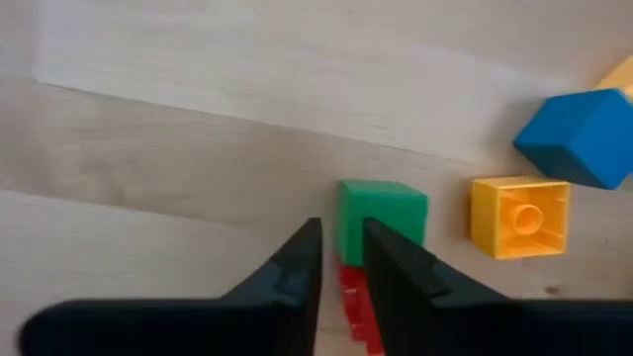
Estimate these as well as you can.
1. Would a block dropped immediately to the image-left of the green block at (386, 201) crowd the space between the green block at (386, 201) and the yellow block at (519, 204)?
no
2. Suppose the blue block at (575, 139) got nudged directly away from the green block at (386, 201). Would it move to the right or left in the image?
right
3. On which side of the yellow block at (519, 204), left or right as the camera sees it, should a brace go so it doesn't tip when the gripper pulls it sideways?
left
